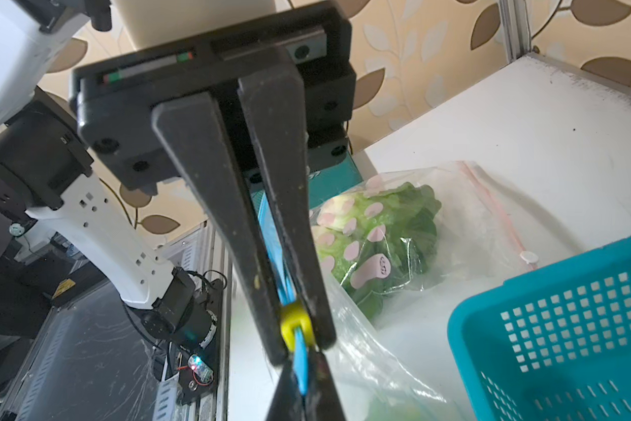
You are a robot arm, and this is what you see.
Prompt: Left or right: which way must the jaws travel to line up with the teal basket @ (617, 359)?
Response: right

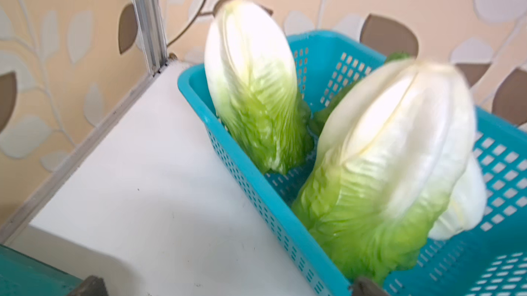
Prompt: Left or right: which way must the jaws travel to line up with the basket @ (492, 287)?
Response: right

